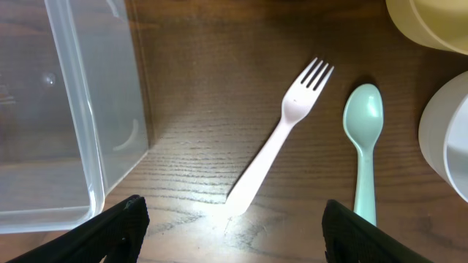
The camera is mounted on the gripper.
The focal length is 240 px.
By how much, and which way, is the white bowl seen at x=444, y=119 off to the side of the gripper? Roughly is fine.

right: 153 mm

What is the Euclidean distance from the gripper fingertips to the container seen at x=44, y=68? Roughly is fine.

approximately 231 mm

Robot: what's my move to the fork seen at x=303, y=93 in my own frame, on all axes? Roughly is fine.

right: 60 mm, up: 15 mm and forward: 127 mm

